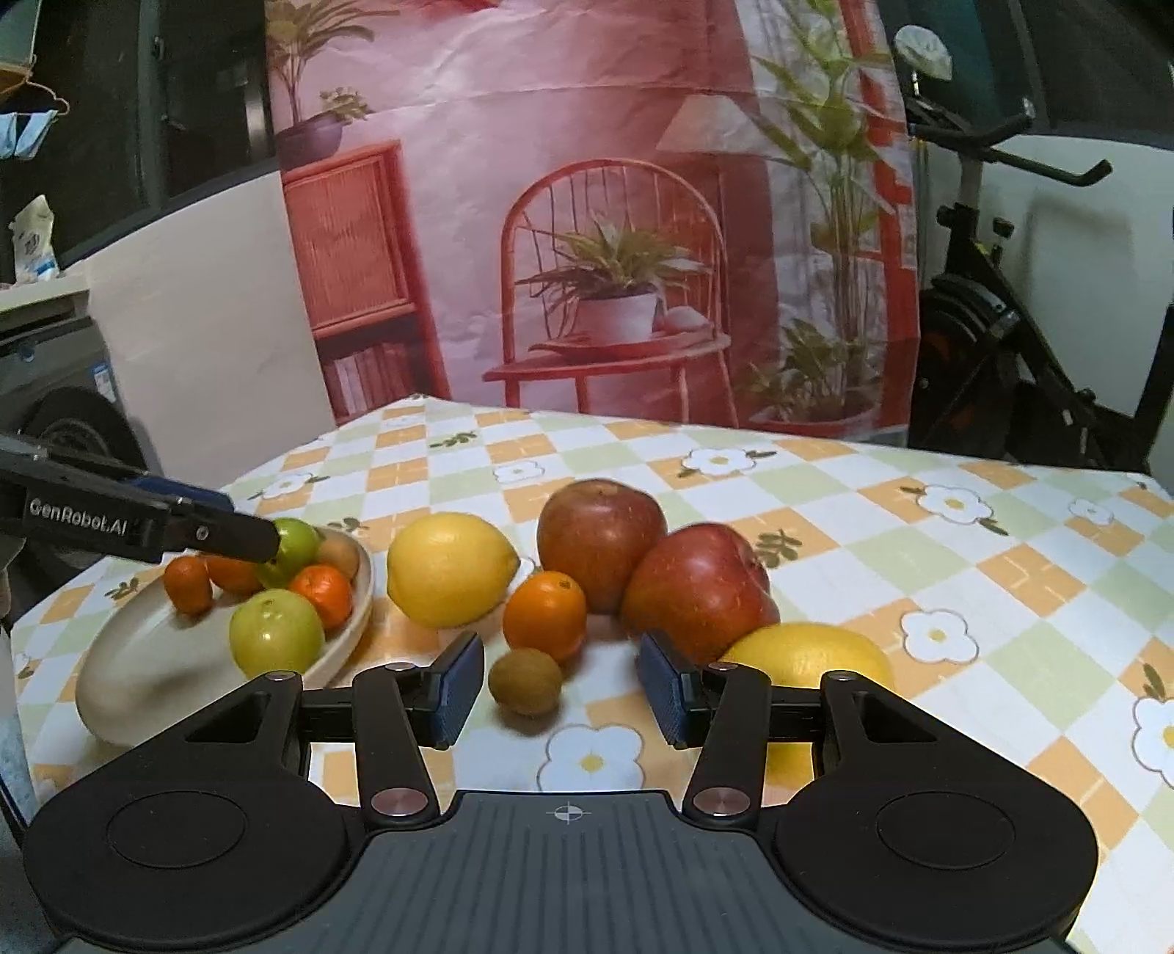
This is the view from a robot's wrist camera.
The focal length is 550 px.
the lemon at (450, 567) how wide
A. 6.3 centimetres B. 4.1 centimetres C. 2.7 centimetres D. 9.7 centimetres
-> A. 6.3 centimetres
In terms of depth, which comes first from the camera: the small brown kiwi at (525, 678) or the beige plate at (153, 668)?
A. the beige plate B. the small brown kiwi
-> B. the small brown kiwi
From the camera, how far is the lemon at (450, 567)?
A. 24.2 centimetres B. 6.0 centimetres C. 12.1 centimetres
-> A. 24.2 centimetres
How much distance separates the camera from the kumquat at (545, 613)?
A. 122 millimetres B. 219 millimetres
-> B. 219 millimetres
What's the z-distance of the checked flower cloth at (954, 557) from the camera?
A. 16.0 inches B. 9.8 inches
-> B. 9.8 inches
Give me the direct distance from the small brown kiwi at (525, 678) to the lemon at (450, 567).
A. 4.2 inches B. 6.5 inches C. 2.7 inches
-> C. 2.7 inches
